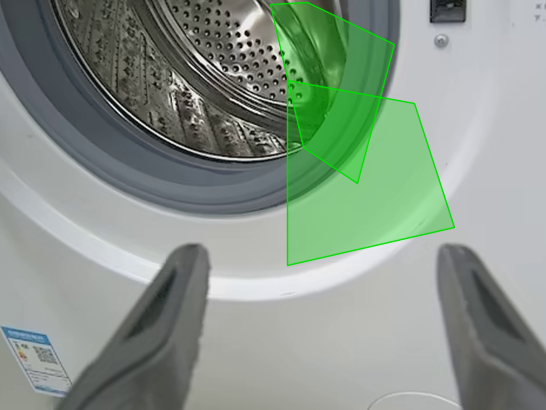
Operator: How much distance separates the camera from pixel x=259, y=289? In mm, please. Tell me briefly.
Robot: 529 mm.
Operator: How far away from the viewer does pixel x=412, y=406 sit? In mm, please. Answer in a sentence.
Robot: I'd estimate 537 mm.
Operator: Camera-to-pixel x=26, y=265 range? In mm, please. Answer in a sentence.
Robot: It's about 614 mm away.
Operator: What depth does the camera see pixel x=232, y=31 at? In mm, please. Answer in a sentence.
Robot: The camera is 817 mm from pixel x=232, y=31.
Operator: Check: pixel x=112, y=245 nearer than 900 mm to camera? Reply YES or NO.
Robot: YES
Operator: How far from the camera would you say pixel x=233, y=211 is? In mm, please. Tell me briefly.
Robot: 505 mm, roughly.
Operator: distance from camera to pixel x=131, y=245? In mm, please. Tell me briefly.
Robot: Close to 568 mm.
